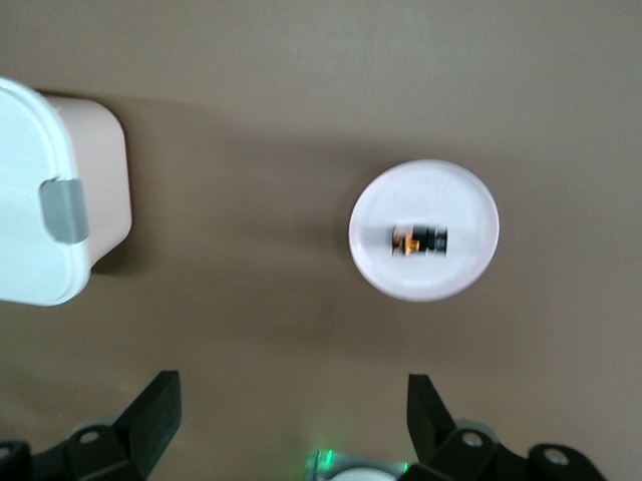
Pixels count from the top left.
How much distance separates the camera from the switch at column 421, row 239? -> Roughly 474 millimeters.
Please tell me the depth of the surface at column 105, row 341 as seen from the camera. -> 642 millimeters.
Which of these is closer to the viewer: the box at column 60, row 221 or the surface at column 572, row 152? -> The box at column 60, row 221 is closest.
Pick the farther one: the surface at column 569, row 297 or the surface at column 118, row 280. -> The surface at column 118, row 280 is more distant.
